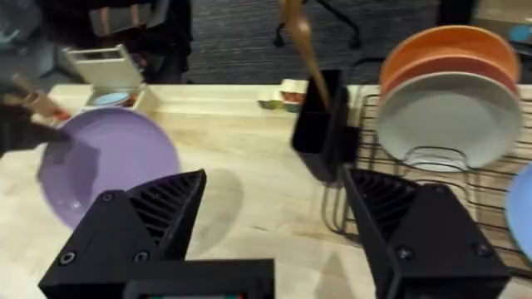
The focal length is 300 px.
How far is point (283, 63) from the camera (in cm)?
199.0
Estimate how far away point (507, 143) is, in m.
0.402
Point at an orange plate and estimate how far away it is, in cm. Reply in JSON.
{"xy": [455, 40], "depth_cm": 40.4}
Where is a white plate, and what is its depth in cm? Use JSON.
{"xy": [450, 119], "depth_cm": 42.3}
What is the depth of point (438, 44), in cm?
41.4
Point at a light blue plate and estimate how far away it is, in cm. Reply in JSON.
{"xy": [111, 99], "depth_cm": 74.6}
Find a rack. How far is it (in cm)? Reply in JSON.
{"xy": [479, 185], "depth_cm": 44.4}
